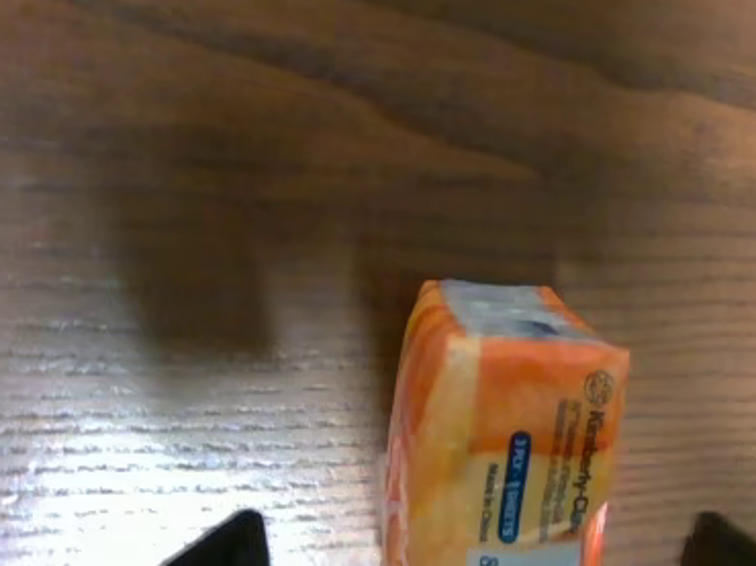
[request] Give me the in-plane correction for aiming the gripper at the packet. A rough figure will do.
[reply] 0 inches to the right, 1 inch up
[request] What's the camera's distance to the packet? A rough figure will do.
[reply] 3 inches
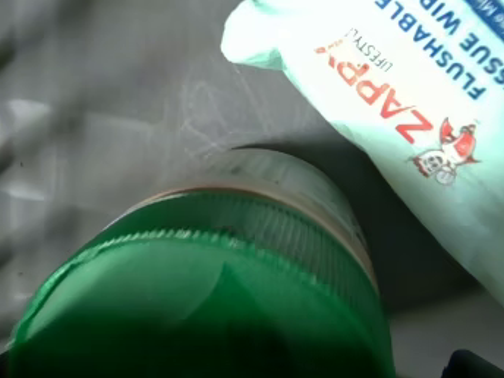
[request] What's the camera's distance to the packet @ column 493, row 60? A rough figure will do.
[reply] 4 inches
